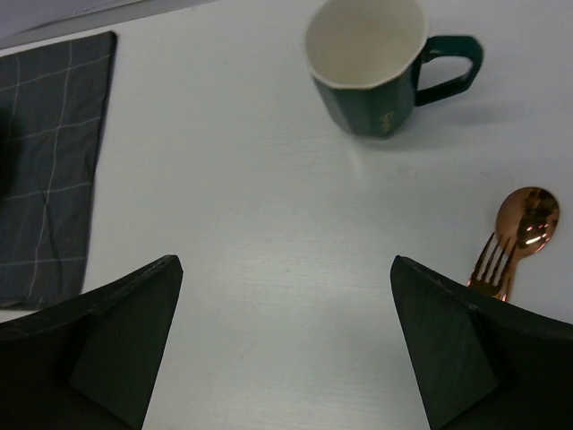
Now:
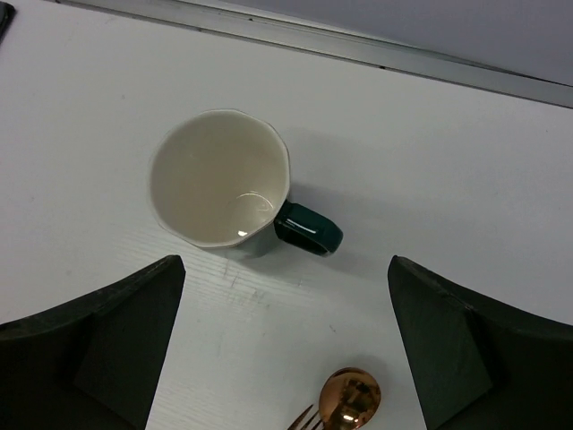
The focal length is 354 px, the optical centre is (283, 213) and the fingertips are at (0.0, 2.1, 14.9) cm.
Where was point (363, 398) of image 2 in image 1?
[546, 203]
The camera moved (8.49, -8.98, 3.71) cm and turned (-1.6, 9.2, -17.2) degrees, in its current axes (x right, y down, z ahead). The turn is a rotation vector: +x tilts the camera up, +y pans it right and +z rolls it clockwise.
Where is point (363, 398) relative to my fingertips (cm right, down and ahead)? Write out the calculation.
Match in image 1: (546, 203)
Lens distortion: small
With the camera's turn undone = (546, 203) rotated by (1.6, -9.2, 17.2) degrees = (461, 257)
Shift in y = 257 − 398 = -141 px
Pixels from centre = 257 − 213 = 44 px
Depth = (focal length × move down − pixels from centre × move ahead) ÷ shift = (354 × (-8.98) − 44 × 3.71) ÷ (-141) = (-3178.92 − 163.24) ÷ (-141) = -3342.16 ÷ (-141) = 23.7 cm
Right of the camera ≈ 5.5 cm
Down from the camera ≈ 12.5 cm
Offset = (right, down, depth) − fingertips = (5.5, 12.5, 23.7) − (0.0, 2.1, 14.9) = (5.5, 10.4, 8.8) cm
Between the fingers? no
